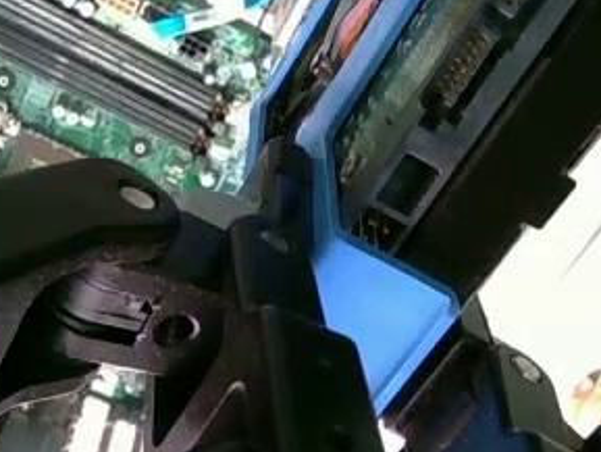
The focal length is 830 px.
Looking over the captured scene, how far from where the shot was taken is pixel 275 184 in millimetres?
147

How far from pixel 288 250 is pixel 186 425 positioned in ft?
0.10

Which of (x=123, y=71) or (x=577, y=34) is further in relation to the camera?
(x=123, y=71)

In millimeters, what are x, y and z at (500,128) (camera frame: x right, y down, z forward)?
(30, -15, 125)

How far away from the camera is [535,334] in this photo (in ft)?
1.70

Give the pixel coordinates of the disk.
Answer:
(468,23)

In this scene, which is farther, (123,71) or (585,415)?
(585,415)

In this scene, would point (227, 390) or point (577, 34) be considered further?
point (577, 34)

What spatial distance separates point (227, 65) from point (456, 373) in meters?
0.31

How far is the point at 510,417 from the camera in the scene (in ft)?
0.37

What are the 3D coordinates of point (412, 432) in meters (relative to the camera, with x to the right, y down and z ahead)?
(0.018, 0.034, 0.132)

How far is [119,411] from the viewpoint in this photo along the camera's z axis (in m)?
0.51

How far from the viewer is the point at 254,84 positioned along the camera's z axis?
0.42 m

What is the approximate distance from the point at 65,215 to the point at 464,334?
0.07 m

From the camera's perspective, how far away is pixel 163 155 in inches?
17.22

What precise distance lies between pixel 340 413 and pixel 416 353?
5.1 centimetres

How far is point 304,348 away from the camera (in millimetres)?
93

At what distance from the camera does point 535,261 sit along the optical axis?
494mm
